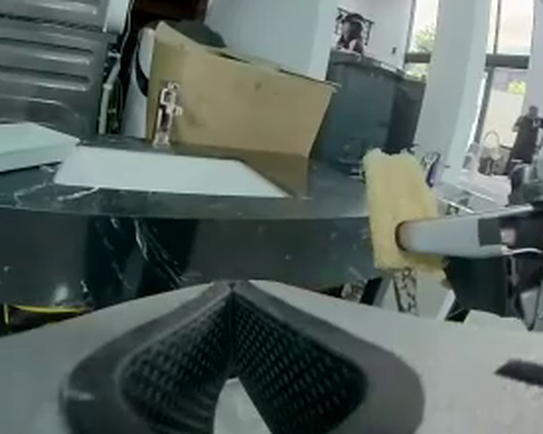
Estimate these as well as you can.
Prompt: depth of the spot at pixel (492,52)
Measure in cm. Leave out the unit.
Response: 428.3

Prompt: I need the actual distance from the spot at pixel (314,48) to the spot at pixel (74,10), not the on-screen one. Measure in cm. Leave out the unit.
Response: 94.9

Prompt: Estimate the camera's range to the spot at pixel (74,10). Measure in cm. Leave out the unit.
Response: 67.1

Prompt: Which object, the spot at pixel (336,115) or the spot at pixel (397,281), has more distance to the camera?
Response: spot at pixel (336,115)

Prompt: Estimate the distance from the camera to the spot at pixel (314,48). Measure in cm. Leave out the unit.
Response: 111.8

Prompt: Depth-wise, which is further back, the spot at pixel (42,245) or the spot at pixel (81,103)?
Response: spot at pixel (81,103)

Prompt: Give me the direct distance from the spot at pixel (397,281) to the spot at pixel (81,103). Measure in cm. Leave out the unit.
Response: 138.5

